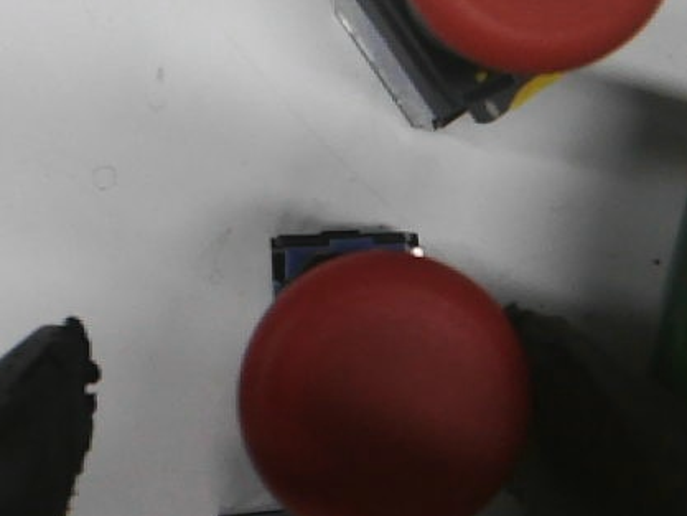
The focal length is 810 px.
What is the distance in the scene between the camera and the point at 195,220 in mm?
177

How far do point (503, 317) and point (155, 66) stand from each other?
0.102m

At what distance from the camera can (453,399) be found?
0.108m

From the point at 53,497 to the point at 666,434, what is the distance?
74mm

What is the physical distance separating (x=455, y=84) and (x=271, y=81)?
1.94 inches

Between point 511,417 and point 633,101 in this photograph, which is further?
point 633,101

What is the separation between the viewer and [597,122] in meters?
0.184

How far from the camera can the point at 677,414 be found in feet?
0.302

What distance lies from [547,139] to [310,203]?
5.5 centimetres

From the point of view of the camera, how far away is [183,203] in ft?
0.578

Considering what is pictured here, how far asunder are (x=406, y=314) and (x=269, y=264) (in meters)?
0.077

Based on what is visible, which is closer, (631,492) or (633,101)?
(631,492)

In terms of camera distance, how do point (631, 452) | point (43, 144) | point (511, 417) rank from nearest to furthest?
point (631, 452) → point (511, 417) → point (43, 144)

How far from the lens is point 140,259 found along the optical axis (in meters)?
0.176

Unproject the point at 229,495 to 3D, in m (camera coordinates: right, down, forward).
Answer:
(-0.025, 0.052, 0.182)

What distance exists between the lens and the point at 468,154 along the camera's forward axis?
182mm

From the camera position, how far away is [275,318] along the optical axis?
109mm

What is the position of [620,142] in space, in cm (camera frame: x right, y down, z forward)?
(6.2, -2.6, 18.5)

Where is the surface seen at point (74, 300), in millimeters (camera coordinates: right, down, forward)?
(-59, 9, 175)

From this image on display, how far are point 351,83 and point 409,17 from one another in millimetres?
40

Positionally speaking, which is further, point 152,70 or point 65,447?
point 152,70

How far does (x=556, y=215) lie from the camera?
7.28 inches

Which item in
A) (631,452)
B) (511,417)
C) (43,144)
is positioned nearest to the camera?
(631,452)
